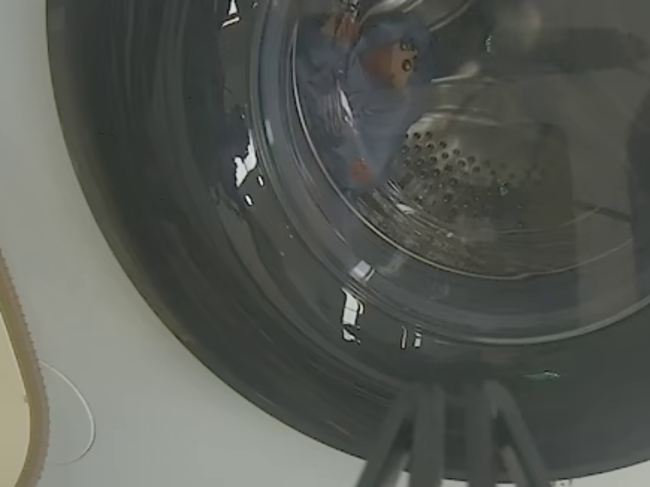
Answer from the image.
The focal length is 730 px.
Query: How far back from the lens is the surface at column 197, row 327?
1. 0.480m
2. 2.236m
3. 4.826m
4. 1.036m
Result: 1
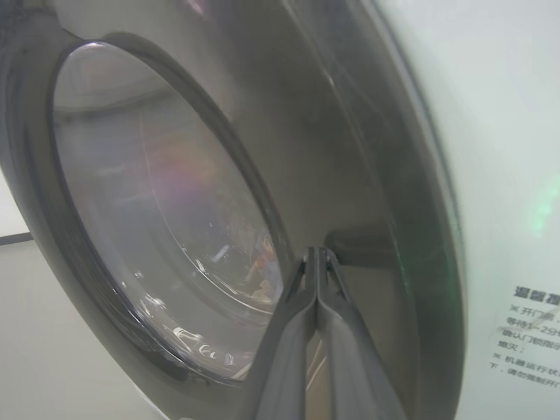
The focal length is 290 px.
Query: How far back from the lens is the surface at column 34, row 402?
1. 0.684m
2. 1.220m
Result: 1
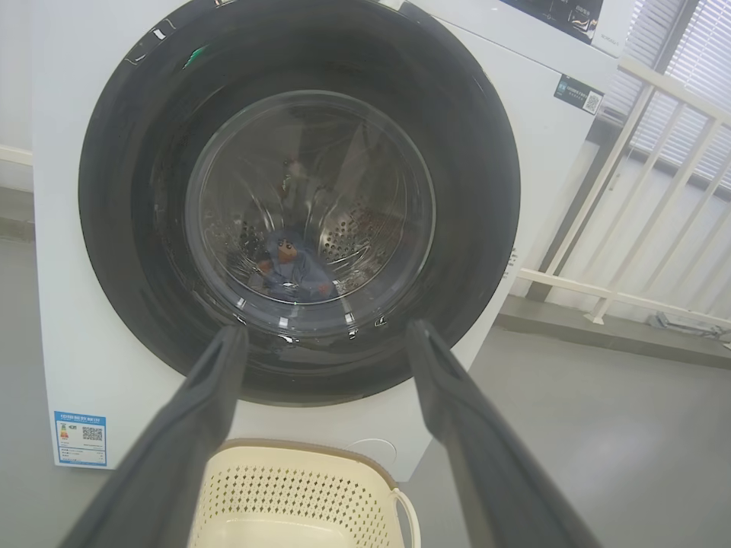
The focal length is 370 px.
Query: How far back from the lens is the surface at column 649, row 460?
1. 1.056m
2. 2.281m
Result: 1
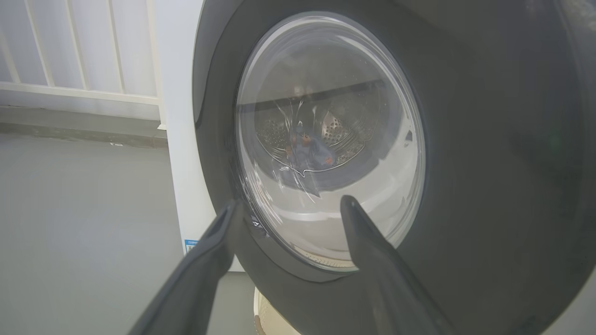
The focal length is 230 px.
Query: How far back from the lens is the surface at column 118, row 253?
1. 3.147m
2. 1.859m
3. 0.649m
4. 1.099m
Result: 3
